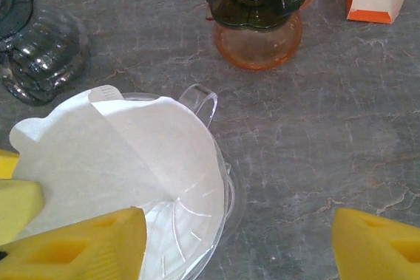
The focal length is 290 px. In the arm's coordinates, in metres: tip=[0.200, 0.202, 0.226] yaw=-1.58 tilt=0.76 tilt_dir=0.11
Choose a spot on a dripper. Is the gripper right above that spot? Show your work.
Dripper: pixel (202, 103)
Going straight down, the gripper lands at: (263, 208)
Error right in the picture ≈ -0.067 m
Error up in the picture ≈ 0.116 m
Picture right, in the arm's axes = (cos(yaw), sin(yaw)) = (cos(-1.58), sin(-1.58)) = (-0.009, -1.000)
Picture up, in the arm's axes = (-sin(yaw), cos(yaw)) = (1.000, -0.009)
Move = error right × picture right + error up × picture up = -0.067 × (-0.009, -1.000) + 0.116 × (1.000, -0.009) = (0.117, 0.066) m
Target = tip + move = (0.200, 0.202) + (0.117, 0.066) = (0.317, 0.268) m
Distance to move = √(0.117² + 0.066²) = 0.134 m
Lined up (within 0.02 m)? 0.134 ≥ 0.02, so no
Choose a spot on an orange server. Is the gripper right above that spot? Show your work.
Orange server: pixel (257, 46)
Going straight down, the gripper lands at: (263, 208)
Error right in the picture ≈ -0.001 m
Error up in the picture ≈ 0.181 m
Picture right, in the arm's axes = (cos(yaw), sin(yaw)) = (cos(-1.58), sin(-1.58)) = (-0.009, -1.000)
Picture up, in the arm's axes = (-sin(yaw), cos(yaw)) = (1.000, -0.009)
Move = error right × picture right + error up × picture up = -0.001 × (-0.009, -1.000) + 0.181 × (1.000, -0.009) = (0.181, -0.001) m
Target = tip + move = (0.200, 0.202) + (0.181, -0.001) = (0.381, 0.201) m
Distance to move = √(0.181² + (-0.001)²) = 0.181 m
Lined up (within 0.02 m)? 0.181 ≥ 0.02, so no
